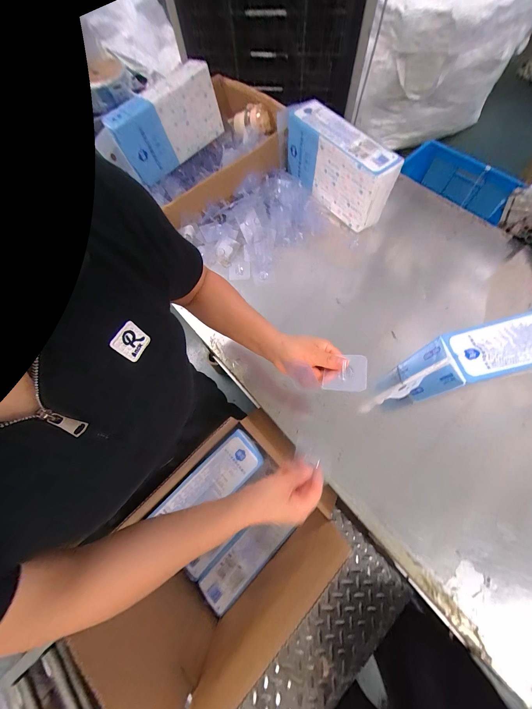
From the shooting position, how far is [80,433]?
0.221 metres

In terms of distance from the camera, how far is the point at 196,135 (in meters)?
0.756

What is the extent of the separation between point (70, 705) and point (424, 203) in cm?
177.3

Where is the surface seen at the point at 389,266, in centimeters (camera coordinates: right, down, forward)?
(51.8, -36.9, 104.8)

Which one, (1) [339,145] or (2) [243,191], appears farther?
(2) [243,191]

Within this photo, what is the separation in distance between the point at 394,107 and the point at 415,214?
136.8cm

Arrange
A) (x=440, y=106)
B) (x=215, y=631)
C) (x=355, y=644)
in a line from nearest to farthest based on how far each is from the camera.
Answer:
(x=215, y=631) → (x=355, y=644) → (x=440, y=106)

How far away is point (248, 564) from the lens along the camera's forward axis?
0.583 m

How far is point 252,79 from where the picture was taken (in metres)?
0.853

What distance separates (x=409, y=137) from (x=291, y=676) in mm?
2813

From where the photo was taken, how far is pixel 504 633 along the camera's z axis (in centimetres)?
39.7

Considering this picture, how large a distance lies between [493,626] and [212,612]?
0.524 m

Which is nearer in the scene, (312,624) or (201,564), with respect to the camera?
(201,564)

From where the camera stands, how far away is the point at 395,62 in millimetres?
1328

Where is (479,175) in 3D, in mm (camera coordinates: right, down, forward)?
(1056, -885, 1233)

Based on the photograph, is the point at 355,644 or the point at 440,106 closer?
the point at 355,644

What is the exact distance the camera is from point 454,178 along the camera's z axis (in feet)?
4.252

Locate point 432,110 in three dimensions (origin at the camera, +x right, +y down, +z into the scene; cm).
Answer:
(112.8, -164.8, 168.9)

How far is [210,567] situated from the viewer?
577mm

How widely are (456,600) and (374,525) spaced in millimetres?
154

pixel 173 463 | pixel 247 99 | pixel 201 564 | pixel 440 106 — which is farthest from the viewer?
pixel 440 106

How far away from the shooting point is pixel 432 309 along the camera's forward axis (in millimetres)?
903

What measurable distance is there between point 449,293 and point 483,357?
596 mm
